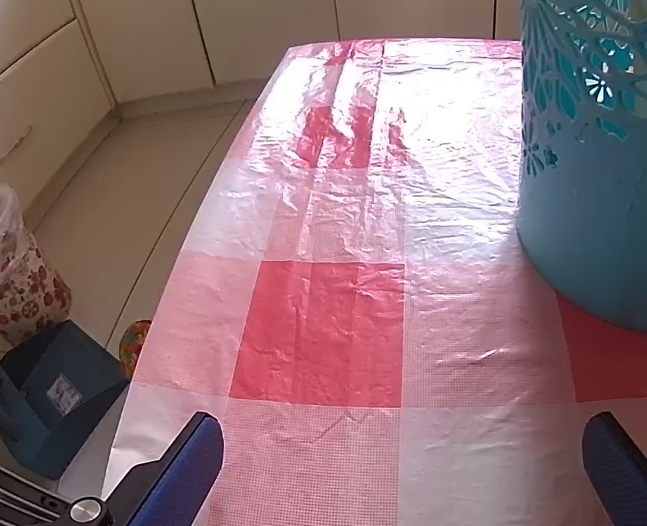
> Give me the direct distance from the spot at pixel (454, 289) to the spot at pixel (301, 343). (in centimeters) Reply in plain English.
Just about 5.6 centimeters.
> what depth is the spot at pixel (301, 343) at
(in centimeters) Reply in plain English.
The camera is 14.7 centimeters from the spot at pixel (301, 343).
> What distance is the spot at pixel (525, 486) from the camera at in centimeters? Reply in plain English.
It's 10.3 centimeters away.
> Estimate the camera's range to the spot at pixel (454, 289). (in centimeters) Reply in plain English.
Depth: 15.2 centimeters.
> the depth at the spot at pixel (437, 89) in centimeters? Reply in plain English.
Maybe 24.5 centimeters.
